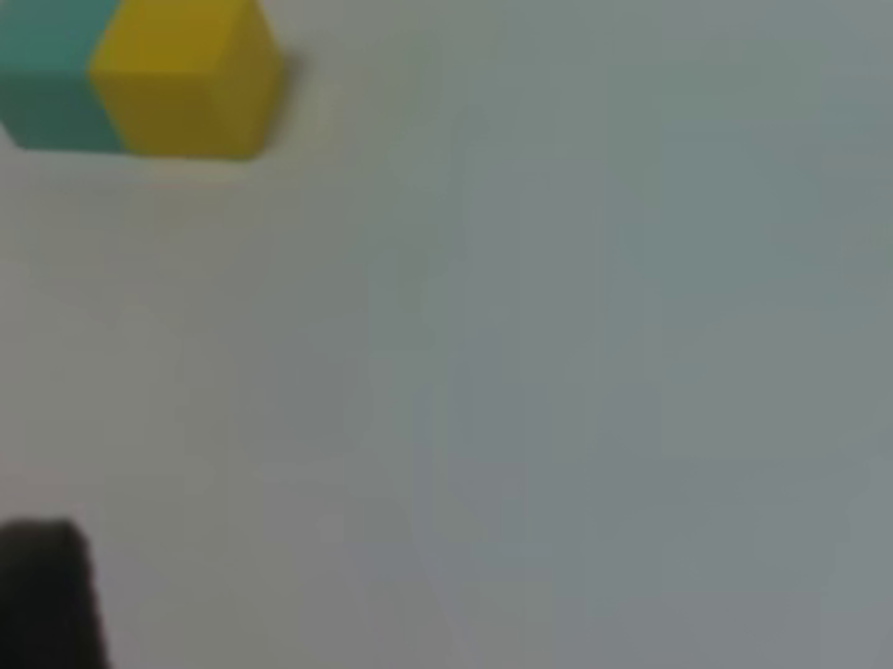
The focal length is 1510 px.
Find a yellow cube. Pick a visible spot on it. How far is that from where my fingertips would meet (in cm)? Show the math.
Where the fingertips would meet: pixel (698, 563), depth ≈ 12.0 cm
Yellow cube: pixel (190, 70), depth ≈ 44.3 cm
Ahead = object depth − fingertip depth = 44.3 − 12.0 = 32.3 cm
Right of the fingertips ≈ -14.1 cm
Down from the fingertips ≈ -6.3 cm
Straight-line distance = √(ahead² + right² + down²) = √(32.3² + (-14.1)² + (-6.3)²) = 35.8 cm
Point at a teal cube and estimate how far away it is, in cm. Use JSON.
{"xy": [33, 48], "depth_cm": 45.4}
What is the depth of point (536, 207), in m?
0.448
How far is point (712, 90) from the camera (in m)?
0.473
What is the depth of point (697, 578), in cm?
37.1
